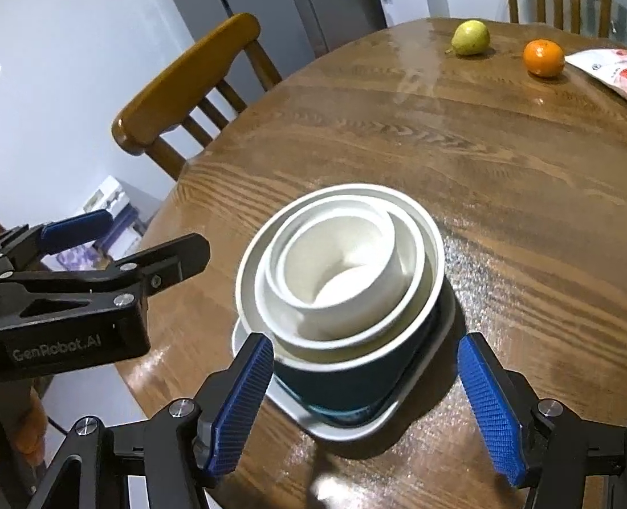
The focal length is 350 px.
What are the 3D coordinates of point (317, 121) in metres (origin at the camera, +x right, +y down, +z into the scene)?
(0.002, -0.185, 0.466)

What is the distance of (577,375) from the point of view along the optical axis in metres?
0.177

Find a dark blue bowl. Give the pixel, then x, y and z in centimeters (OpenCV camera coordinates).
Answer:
(346, 381), at (1.7, 7.0, 18.5)

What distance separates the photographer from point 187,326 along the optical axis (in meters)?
0.334

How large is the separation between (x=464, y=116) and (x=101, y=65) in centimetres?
172.2

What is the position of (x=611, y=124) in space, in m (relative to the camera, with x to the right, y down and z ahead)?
(0.338, -0.153, 0.275)

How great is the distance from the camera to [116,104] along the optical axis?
1456 millimetres

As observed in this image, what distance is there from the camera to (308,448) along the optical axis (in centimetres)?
22.5

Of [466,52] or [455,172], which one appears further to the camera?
[466,52]

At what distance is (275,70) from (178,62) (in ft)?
0.798

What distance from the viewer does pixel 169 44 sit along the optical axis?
1.499 meters

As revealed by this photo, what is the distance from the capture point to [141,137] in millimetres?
484

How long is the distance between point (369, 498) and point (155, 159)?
1.782ft

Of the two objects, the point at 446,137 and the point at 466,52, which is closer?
the point at 446,137

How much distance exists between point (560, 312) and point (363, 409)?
0.157m

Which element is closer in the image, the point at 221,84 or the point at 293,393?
the point at 293,393

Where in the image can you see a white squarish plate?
(431, 345)

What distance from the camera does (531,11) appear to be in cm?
91.2

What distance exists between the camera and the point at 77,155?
4.630ft
